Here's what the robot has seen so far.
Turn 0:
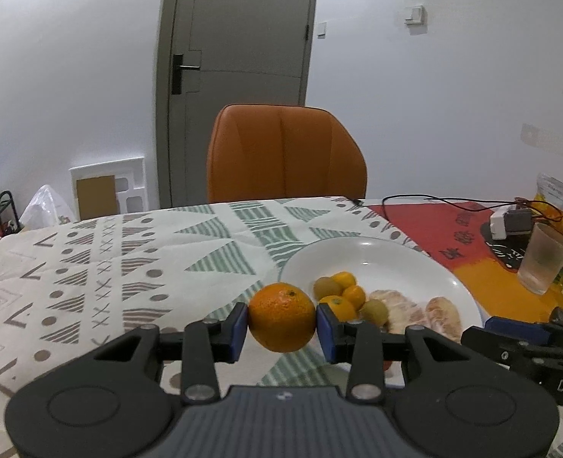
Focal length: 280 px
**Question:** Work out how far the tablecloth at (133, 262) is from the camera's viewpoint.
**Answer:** Around 305 millimetres.

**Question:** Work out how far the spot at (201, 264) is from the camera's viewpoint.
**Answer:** Around 316 millimetres.

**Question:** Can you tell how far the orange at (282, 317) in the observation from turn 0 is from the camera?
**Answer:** Around 132 millimetres.

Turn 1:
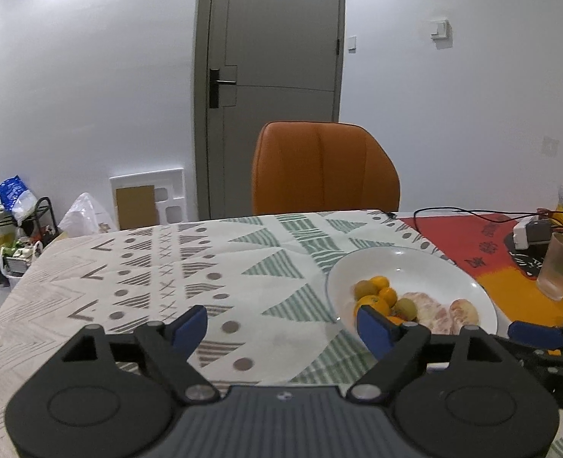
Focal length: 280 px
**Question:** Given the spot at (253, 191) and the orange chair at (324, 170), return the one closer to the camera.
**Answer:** The spot at (253, 191).

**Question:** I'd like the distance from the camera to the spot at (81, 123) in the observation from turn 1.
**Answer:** Around 1263 millimetres.

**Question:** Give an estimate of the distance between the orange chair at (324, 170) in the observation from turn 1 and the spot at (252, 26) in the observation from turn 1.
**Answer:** Around 1151 millimetres.

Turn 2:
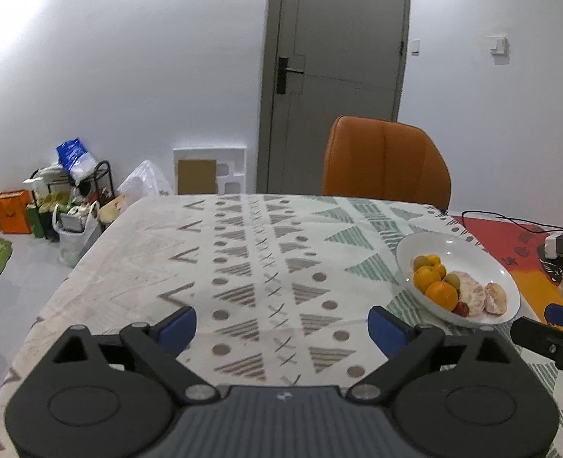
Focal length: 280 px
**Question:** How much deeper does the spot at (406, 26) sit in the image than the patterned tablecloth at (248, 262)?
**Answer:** Around 973 millimetres.

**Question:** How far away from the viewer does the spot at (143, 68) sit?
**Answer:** Around 1368 millimetres.

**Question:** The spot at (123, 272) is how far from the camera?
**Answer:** Around 332 millimetres.

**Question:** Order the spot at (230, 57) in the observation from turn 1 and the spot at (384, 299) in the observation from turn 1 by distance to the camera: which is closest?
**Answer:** The spot at (384, 299) in the observation from turn 1.

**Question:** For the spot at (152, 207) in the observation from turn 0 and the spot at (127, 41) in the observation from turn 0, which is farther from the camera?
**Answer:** The spot at (152, 207) in the observation from turn 0.

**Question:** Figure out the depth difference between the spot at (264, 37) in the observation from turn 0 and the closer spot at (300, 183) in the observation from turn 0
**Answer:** Around 560 millimetres.

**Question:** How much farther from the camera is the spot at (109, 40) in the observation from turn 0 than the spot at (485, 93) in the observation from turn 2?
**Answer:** 162 millimetres.

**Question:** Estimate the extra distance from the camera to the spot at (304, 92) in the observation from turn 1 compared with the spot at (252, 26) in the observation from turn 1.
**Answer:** Around 263 millimetres.

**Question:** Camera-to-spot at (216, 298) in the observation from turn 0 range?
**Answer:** Around 269 millimetres.

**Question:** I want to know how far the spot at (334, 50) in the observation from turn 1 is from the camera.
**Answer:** Around 1500 millimetres.

